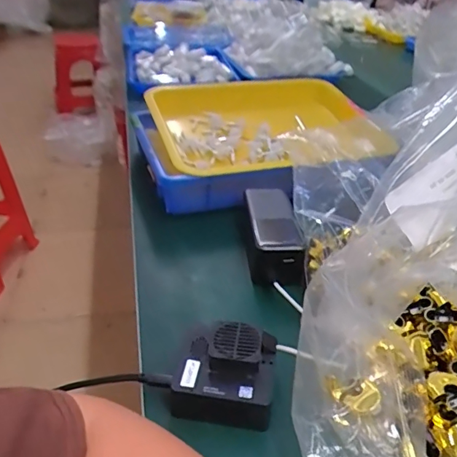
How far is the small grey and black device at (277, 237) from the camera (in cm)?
53.8
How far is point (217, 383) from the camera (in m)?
0.349
